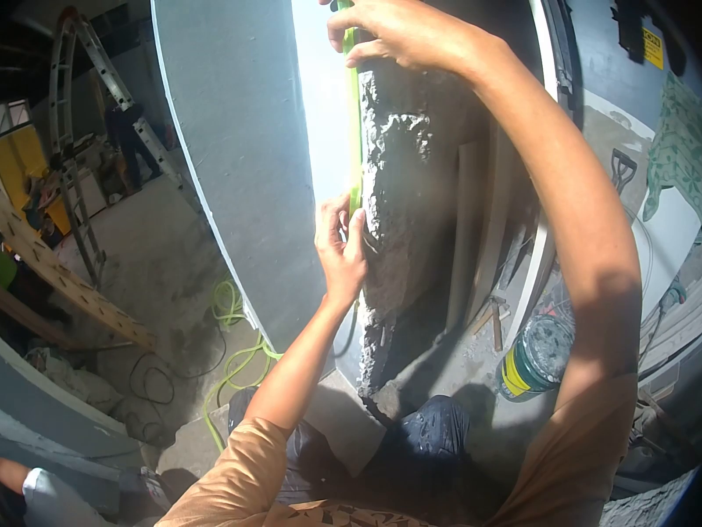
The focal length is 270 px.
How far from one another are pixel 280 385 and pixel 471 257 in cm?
82.5

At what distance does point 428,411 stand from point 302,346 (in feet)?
1.47

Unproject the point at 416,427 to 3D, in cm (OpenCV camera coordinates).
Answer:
(17.7, 42.4, 59.8)

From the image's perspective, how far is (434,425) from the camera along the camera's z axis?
0.57m

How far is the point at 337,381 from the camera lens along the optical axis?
1.01 metres

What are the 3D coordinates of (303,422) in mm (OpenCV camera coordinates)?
(-116, 411, 602)

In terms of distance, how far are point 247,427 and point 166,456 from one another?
0.89 m

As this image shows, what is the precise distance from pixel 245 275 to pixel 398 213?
29.9cm

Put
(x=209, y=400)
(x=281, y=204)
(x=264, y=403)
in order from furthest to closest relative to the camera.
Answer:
(x=209, y=400), (x=281, y=204), (x=264, y=403)

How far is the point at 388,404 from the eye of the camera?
1.02 m

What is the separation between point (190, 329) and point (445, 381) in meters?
1.37

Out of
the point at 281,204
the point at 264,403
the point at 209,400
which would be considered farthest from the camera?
the point at 209,400

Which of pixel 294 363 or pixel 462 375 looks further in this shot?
pixel 462 375

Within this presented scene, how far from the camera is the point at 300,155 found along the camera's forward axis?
42.1cm

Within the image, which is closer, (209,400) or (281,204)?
(281,204)

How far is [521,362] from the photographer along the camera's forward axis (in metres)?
0.79

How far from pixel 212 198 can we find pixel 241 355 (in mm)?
1067

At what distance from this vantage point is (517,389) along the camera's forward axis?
82.7 cm

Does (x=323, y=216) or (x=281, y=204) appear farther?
(x=281, y=204)

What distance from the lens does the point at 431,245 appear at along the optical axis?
0.93 meters

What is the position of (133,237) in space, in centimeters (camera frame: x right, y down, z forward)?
(-184.8, -24.2, 173.8)

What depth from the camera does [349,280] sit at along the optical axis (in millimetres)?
387

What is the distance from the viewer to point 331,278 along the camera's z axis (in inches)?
15.85
